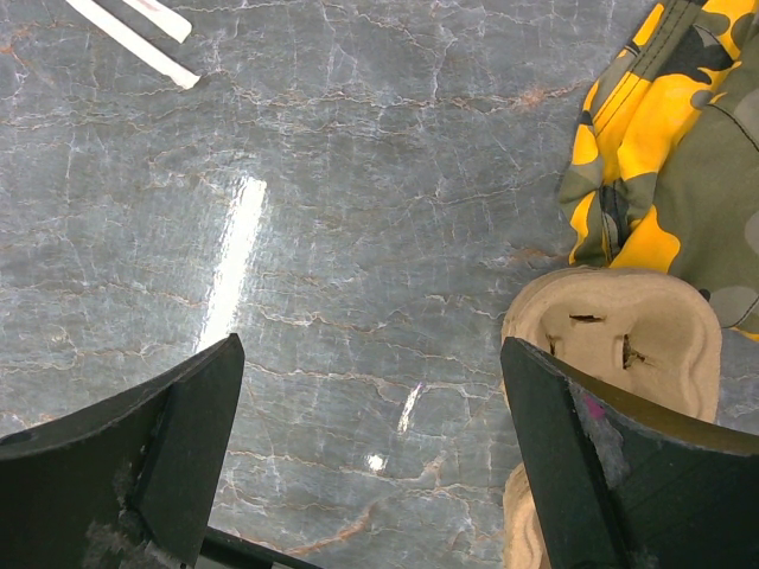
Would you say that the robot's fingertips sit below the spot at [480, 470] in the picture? No.
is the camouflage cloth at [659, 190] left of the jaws No.
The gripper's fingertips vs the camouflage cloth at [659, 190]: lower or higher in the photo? Lower.
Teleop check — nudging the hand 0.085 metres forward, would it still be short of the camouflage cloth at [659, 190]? Yes.
